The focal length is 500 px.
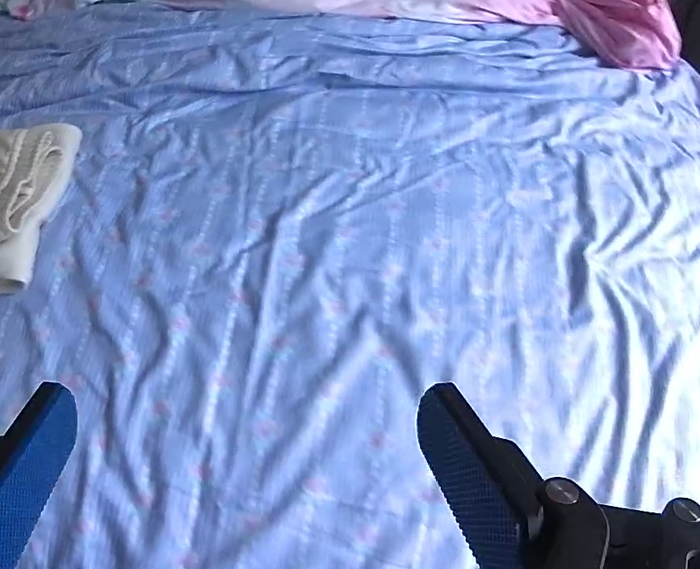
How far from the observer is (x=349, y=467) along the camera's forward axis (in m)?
0.43

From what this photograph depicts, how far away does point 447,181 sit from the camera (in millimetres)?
595

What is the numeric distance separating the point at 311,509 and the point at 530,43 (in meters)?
0.79

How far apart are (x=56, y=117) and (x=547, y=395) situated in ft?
2.35

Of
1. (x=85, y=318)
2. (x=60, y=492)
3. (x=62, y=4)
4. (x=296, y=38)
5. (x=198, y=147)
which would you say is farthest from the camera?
(x=62, y=4)

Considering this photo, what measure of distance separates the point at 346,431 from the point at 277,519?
0.10 metres

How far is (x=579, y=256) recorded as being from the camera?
0.56 m

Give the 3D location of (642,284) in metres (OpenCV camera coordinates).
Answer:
(0.374, 0.007, 0.553)

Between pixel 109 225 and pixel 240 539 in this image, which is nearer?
pixel 240 539

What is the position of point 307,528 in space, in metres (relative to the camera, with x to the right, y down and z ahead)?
(-0.029, 0.216, 0.406)

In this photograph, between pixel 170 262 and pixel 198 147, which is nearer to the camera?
pixel 170 262

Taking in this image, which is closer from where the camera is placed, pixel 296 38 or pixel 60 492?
pixel 60 492

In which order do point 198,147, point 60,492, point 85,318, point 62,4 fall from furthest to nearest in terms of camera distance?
point 62,4, point 198,147, point 85,318, point 60,492

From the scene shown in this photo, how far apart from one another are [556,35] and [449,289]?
59.2cm

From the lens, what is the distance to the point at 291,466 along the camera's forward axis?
42.7 cm

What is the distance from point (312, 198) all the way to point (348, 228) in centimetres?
5.7

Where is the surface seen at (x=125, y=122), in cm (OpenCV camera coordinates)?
(-29.6, -21.8, 59.4)

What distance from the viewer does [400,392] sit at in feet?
1.53

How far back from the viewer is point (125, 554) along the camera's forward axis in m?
0.38

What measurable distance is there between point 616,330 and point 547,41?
539mm

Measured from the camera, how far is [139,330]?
0.47 metres

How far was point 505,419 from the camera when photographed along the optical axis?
18.29 inches

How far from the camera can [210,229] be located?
53.0cm
